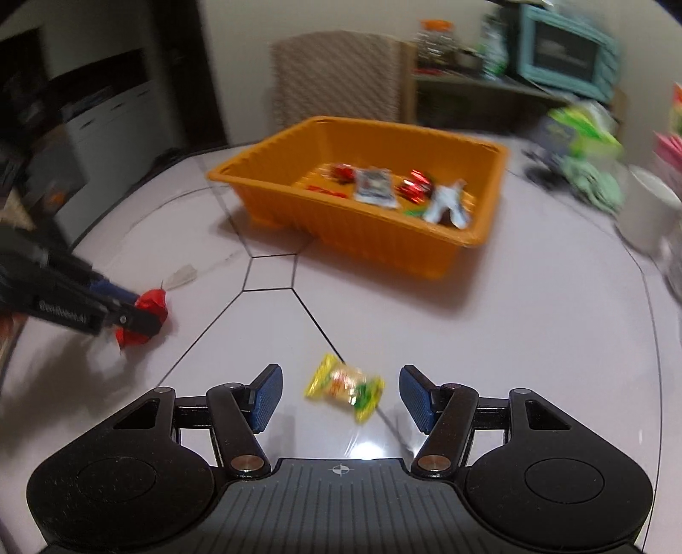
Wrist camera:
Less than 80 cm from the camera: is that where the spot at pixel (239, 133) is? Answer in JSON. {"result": false}
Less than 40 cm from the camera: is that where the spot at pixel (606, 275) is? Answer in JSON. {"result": true}
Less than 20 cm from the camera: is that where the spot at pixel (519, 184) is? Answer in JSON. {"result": false}
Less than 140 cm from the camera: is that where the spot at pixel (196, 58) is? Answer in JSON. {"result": false}
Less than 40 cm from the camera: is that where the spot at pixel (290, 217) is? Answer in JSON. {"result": true}
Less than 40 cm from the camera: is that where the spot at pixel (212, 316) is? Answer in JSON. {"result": true}
